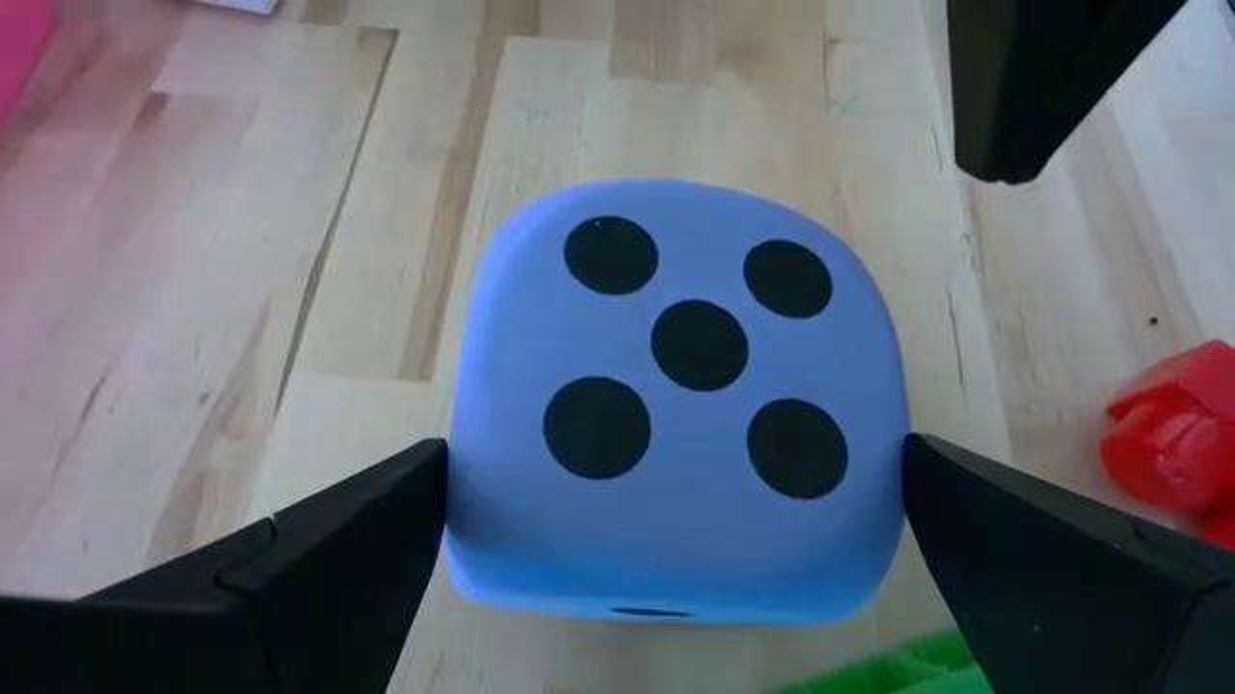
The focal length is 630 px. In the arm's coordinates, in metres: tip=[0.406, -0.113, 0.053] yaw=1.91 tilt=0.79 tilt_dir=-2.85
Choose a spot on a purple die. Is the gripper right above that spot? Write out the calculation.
Purple die: at (676, 403)
Spot straight below the gripper: (680, 461)
Error right in the image ~ -0.002 m
Error up in the image ~ 0.007 m
Image right, in the arm's axes = (cos(yaw), sin(yaw)) = (cos(1.91), sin(1.91)) = (-0.333, 0.943)
Image up, in the arm's axes = (-sin(yaw), cos(yaw)) = (-0.943, -0.333)
Move = error right * image right + error up * image up = -0.002 * (-0.333, 0.943) + 0.007 * (-0.943, -0.333) = (-0.006, -0.004) m
New position = tip + move = (0.406, -0.113) + (-0.006, -0.004) = (0.400, -0.117) m
Distance to move = sqrt((-0.006)**2 + (-0.004)**2) = 0.007 m
Lined up (within 0.02 m)? 0.007 < 0.02, so yes
